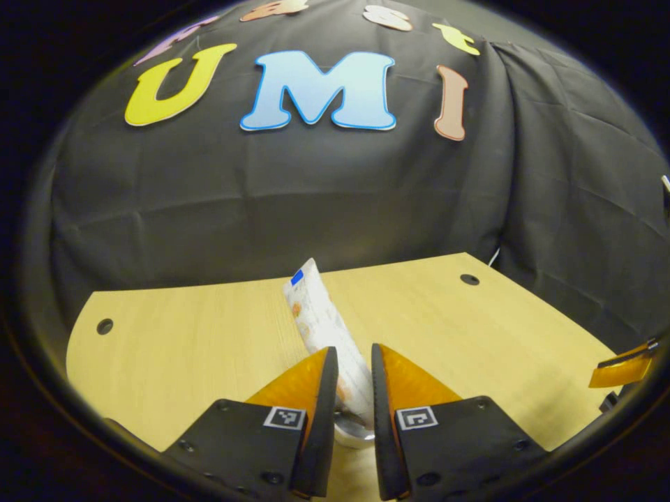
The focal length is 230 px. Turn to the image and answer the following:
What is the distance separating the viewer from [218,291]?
1.347 feet

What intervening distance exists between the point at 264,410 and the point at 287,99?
2.225ft

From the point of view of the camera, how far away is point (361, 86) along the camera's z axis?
0.484 meters

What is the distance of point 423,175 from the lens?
0.663m

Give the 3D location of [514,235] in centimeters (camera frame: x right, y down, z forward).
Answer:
(85.9, -9.0, 80.9)

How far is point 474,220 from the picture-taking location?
812 mm

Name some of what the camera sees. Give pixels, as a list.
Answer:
- toothpaste [327, 328]

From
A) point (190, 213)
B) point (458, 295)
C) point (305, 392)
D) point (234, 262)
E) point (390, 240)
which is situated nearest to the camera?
point (305, 392)

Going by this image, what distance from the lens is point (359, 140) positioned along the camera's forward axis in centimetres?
55.7

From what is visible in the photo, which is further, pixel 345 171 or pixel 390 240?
pixel 390 240

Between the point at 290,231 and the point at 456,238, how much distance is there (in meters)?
0.661

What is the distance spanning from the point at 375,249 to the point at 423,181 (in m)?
0.312

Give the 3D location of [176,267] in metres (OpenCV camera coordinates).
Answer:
(-0.452, 0.050, 0.507)

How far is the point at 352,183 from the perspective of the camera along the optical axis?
23.67 inches

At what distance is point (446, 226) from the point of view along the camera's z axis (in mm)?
774

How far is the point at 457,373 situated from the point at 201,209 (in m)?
0.664

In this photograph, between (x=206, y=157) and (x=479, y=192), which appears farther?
(x=479, y=192)

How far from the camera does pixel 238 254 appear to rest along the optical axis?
56.6 cm
